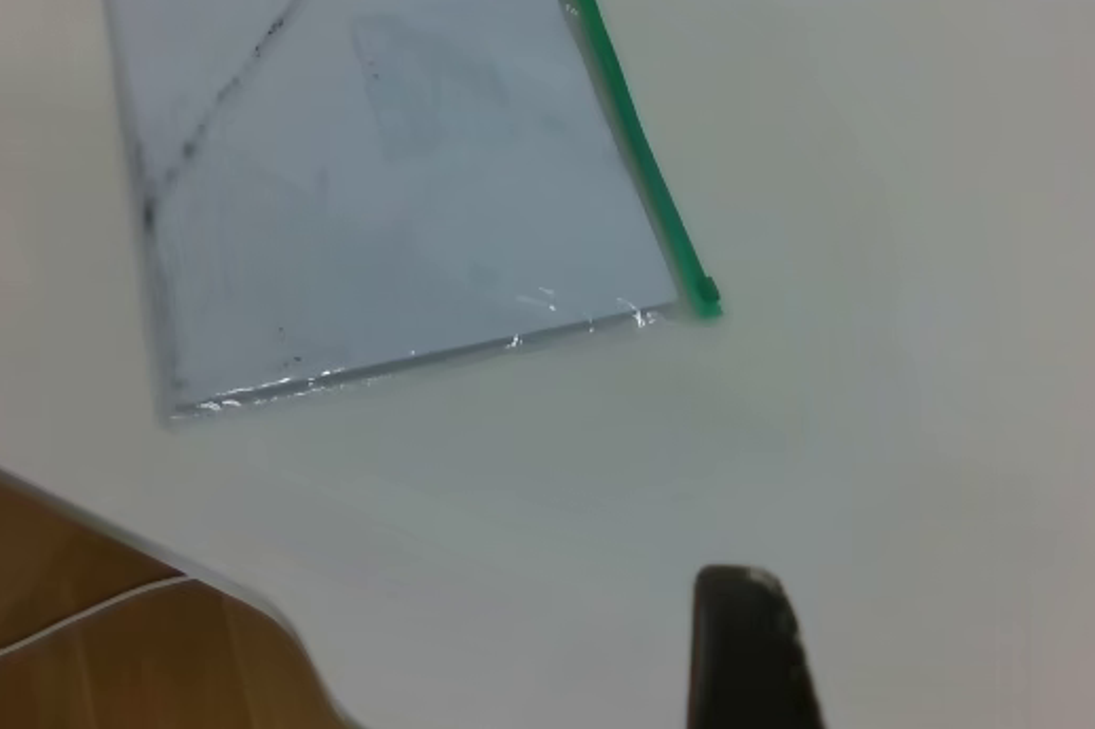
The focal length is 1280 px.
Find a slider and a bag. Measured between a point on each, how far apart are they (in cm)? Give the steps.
Slider: pixel (702, 296), depth: about 56.0 cm
Bag: pixel (368, 127), depth: about 60.2 cm
Difference across the image: about 17.0 cm
Depth difference = 60.2 - 56.0 = 4.2 cm
Distance = sqrt(difference across the image^2 + depth difference^2) = sqrt(17.0^2 + 4.2^2) = 17.5 cm
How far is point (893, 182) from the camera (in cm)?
60.0
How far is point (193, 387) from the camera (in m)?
0.527
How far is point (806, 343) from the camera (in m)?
0.551
